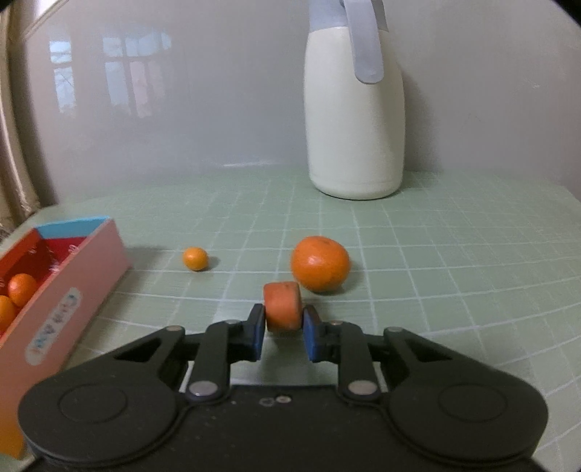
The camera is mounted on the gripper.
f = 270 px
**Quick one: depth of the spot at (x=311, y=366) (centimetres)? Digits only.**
14.9

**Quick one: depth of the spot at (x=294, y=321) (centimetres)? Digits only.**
13.1

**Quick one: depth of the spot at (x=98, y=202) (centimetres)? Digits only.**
44.6

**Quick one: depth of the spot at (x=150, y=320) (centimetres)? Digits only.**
19.0

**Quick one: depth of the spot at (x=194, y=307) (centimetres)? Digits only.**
19.9

